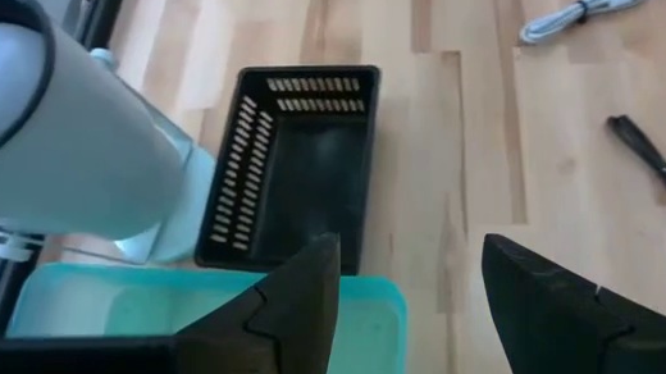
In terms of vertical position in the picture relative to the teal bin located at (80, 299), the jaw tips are further up.
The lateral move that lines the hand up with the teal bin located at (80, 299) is 0.250 meters to the left.
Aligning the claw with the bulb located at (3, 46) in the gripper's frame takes 0.186 meters to the left and 0.048 meters up.
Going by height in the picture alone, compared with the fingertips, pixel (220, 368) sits lower.
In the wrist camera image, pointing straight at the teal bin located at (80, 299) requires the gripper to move down.
